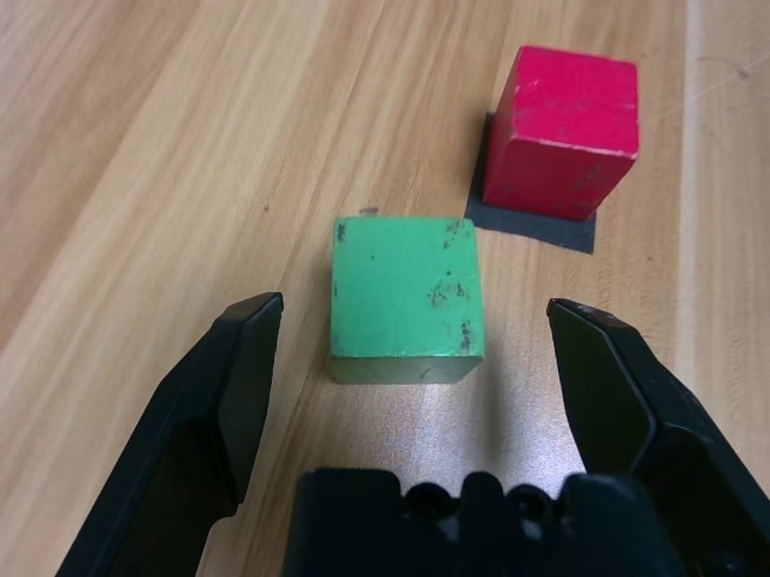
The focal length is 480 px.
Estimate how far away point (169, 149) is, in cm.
18.4
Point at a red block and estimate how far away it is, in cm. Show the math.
Pixel: (566, 126)
Edge pixels: (551, 216), (579, 55)
Size in the image = sqrt((579 - 551)**2 + (216 - 55)**2) = 163 px
Actual size ~ 5.3 cm
Distance = focal length * actual size / size in the image = 480 * 5.3 / 163 = 15.6 cm
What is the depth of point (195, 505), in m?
0.077
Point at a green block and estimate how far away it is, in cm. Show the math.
Pixel: (407, 309)
Edge pixels: (332, 300), (481, 300)
Size in the image = 481 - 332 = 149 px
Actual size ~ 3.8 cm
Distance = focal length * actual size / size in the image = 480 * 3.8 / 149 = 12.2 cm
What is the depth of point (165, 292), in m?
0.162
